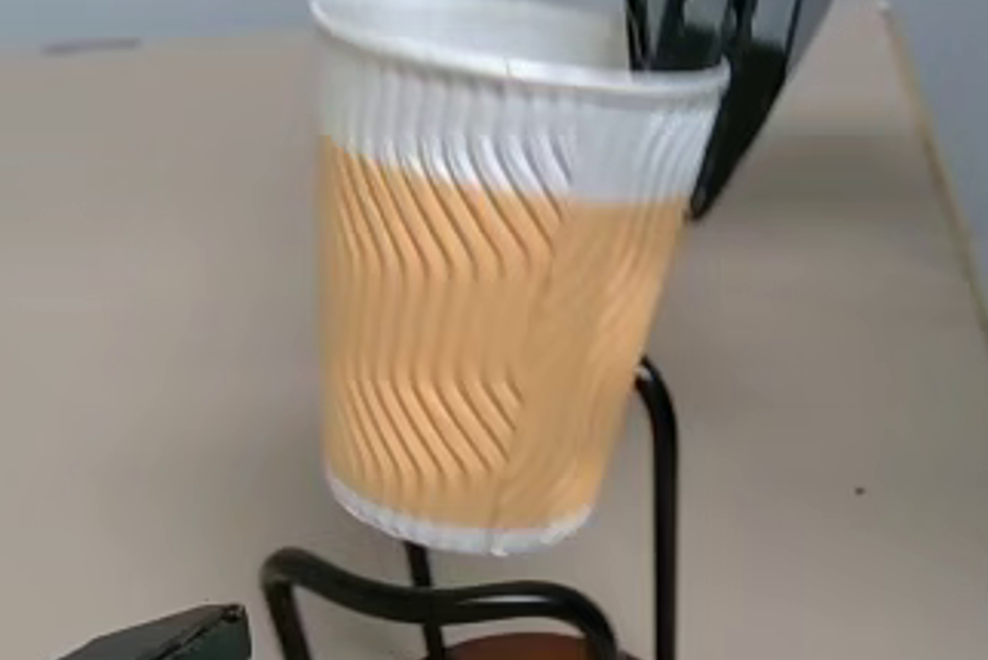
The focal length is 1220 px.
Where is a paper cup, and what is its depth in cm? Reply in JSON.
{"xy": [510, 173], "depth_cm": 19.3}
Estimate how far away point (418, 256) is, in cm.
20.6
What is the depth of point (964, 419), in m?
0.385
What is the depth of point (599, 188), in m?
0.196
